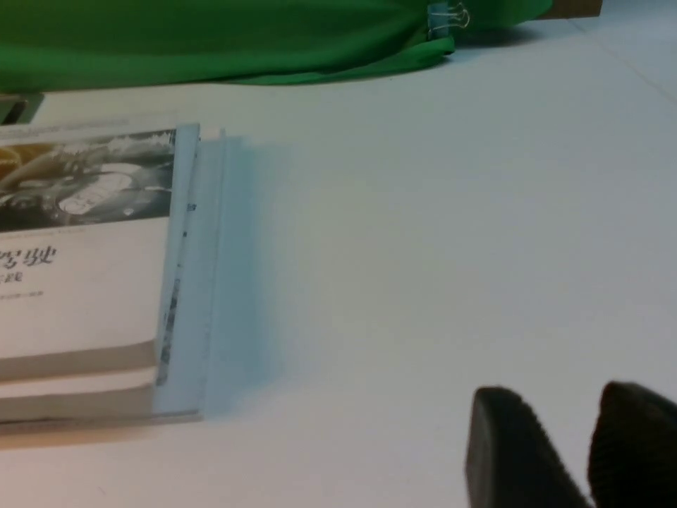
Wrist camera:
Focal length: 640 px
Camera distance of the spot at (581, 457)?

24.6 centimeters

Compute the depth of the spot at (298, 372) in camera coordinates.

28.4 centimeters

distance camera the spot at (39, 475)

24.7 centimeters

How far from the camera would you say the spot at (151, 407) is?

25.5 centimeters

